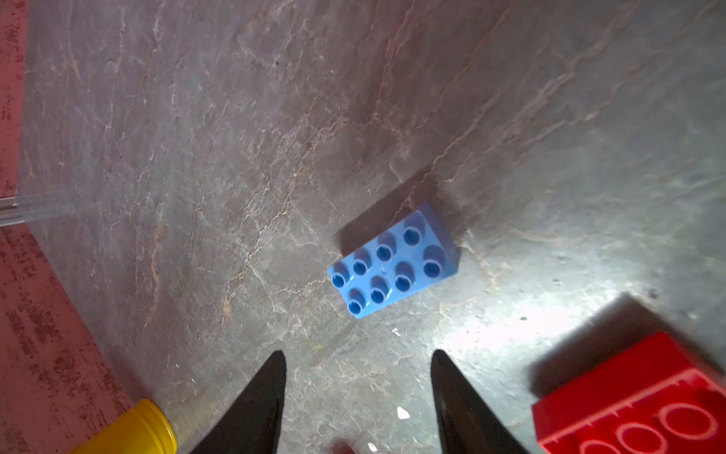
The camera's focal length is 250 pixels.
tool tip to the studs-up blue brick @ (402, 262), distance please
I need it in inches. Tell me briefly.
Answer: The gap from the gripper tips to the studs-up blue brick @ (402, 262) is around 1.9 inches.
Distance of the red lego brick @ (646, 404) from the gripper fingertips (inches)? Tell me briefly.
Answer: Measured from the fingertips, the red lego brick @ (646, 404) is 4.3 inches away.
